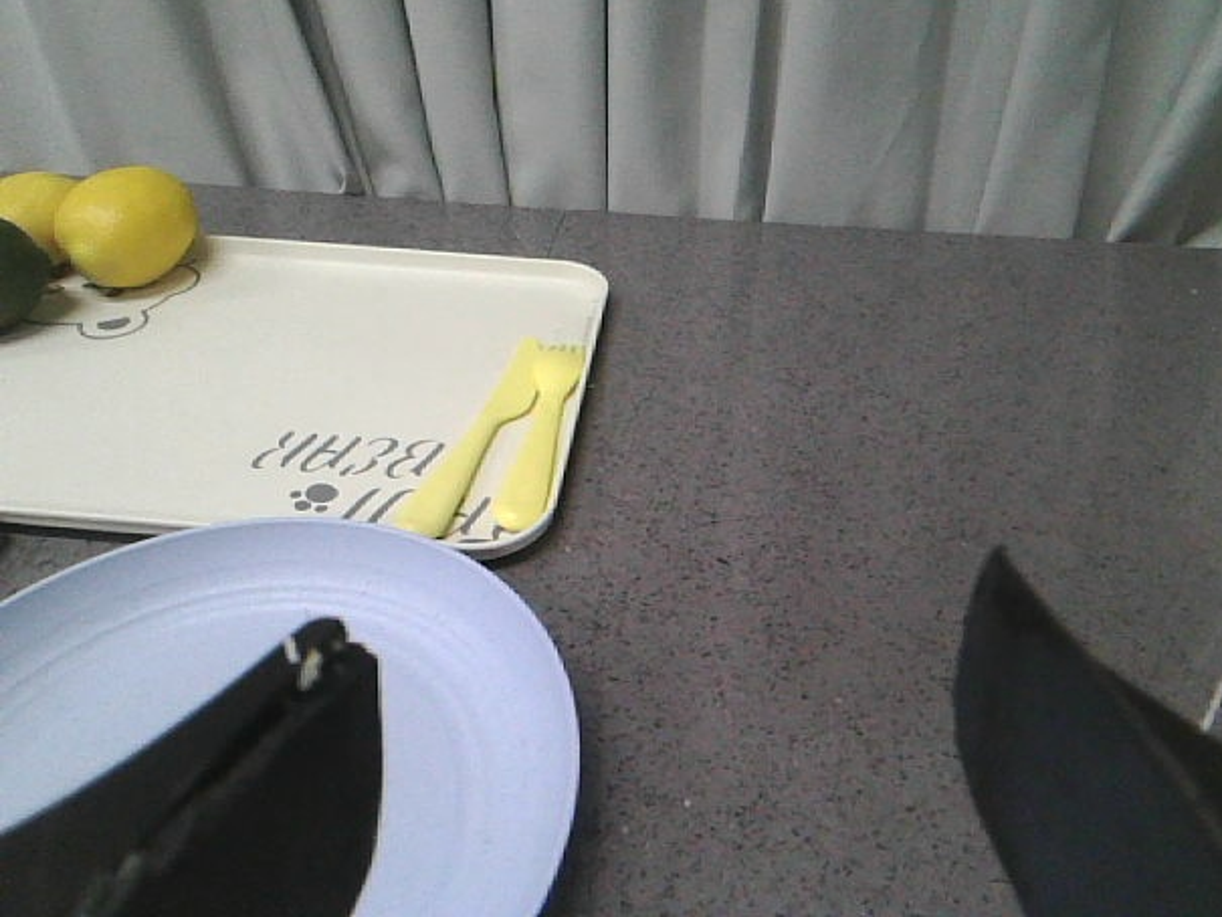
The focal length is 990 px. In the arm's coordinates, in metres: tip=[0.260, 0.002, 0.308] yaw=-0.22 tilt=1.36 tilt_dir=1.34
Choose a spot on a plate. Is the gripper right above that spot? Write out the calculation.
Plate: at (132, 635)
Spot straight below the gripper: below the picture
Gap right in the picture ≈ -0.188 m
Gap up in the picture ≈ 0.181 m
Picture right, in the arm's axes = (cos(yaw), sin(yaw)) = (cos(-0.22), sin(-0.22)) = (0.976, -0.218)
Picture up, in the arm's axes = (-sin(yaw), cos(yaw)) = (0.218, 0.976)
Move = gap right × picture right + gap up × picture up = -0.188 × (0.976, -0.218) + 0.181 × (0.218, 0.976) = (-0.144, 0.218) m
New position = tip + move = (0.260, 0.002) + (-0.144, 0.218) = (0.116, 0.220) m
Distance to move = √((-0.144)² + 0.218²) = 0.261 m
Lined up (within 0.02 m)? 0.261 ≥ 0.02, so no
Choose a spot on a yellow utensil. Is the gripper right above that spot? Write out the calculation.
Yellow utensil: at (429, 507)
Spot straight below the gripper: below the picture
Gap right in the picture ≈ -0.094 m
Gap up in the picture ≈ 0.257 m
Picture right, in the arm's axes = (cos(yaw), sin(yaw)) = (cos(-0.22), sin(-0.22)) = (0.976, -0.218)
Picture up, in the arm's axes = (-sin(yaw), cos(yaw)) = (0.218, 0.976)
Move = gap right × picture right + gap up × picture up = -0.094 × (0.976, -0.218) + 0.257 × (0.218, 0.976) = (-0.036, 0.271) m
New position = tip + move = (0.260, 0.002) + (-0.036, 0.271) = (0.224, 0.273) m
Distance to move = √((-0.036)² + 0.271²) = 0.273 m
Lined up (within 0.02 m)? 0.273 ≥ 0.02, so no
